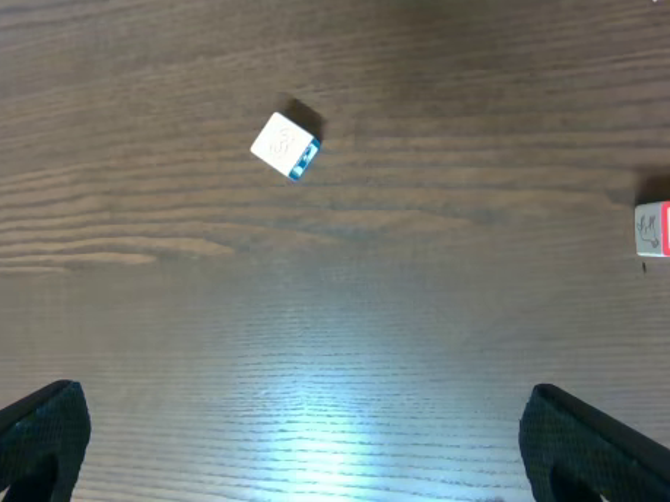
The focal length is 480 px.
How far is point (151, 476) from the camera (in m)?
0.350
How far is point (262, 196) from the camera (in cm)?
33.2
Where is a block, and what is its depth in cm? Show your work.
Position in the image: (285, 146)
Edge pixels: (272, 167), (299, 127)
Size in the image = √((299 − 272)² + (167 − 127)²) = 48 px
Actual size ≈ 3.0 cm
Distance = focal length × actual size / size in the image = 480 × 3.0 / 48 = 30.0 cm
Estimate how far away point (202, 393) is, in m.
0.341
